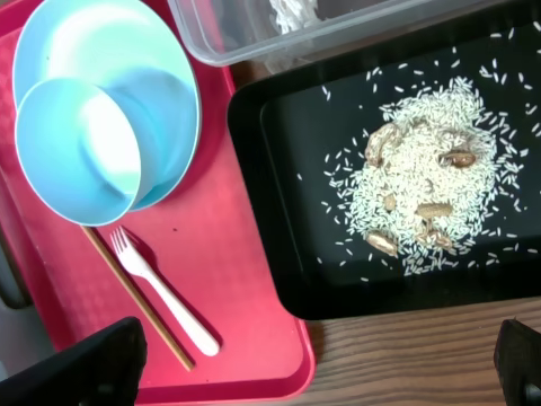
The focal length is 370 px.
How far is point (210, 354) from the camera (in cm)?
36.4
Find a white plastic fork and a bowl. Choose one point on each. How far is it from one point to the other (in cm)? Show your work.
White plastic fork: at (136, 266), depth ≈ 35.3 cm
Bowl: at (89, 169), depth ≈ 33.9 cm
Difference across the image ≈ 10.0 cm
Depth difference = 35.3 - 33.9 = 1.4 cm
Total distance = sqrt(difference across the image^2 + depth difference^2) = sqrt(10.0^2 + 1.4^2) = 10.1 cm
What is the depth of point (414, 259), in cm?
29.7
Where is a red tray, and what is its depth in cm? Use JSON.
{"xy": [200, 232], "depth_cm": 33.8}
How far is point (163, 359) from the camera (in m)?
0.387
